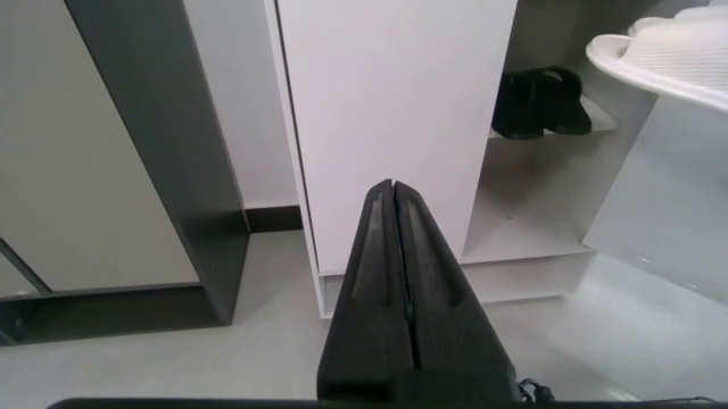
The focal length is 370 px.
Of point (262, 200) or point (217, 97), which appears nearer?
point (217, 97)

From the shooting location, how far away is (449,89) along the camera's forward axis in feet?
1.500

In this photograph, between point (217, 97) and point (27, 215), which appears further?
point (217, 97)

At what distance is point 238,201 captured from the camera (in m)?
0.879

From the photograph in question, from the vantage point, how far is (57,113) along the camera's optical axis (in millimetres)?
433

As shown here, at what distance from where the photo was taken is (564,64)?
73.0 centimetres

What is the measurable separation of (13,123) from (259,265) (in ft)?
1.709

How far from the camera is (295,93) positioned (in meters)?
0.447

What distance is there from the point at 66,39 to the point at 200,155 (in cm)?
29.2

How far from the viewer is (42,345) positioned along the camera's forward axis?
0.717 meters

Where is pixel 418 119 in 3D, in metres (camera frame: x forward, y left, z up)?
(0.481, -0.070, 0.118)

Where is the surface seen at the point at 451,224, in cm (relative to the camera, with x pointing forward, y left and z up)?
(60.9, -14.3, -2.4)

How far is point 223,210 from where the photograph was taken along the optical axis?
30.20 inches

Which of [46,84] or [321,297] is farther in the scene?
[321,297]

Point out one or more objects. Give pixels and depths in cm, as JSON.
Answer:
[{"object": "black slippers", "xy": [545, 100], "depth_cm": 61.4}]

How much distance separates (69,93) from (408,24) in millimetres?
397

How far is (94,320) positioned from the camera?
72.2cm

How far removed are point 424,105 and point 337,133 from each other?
11.9 cm
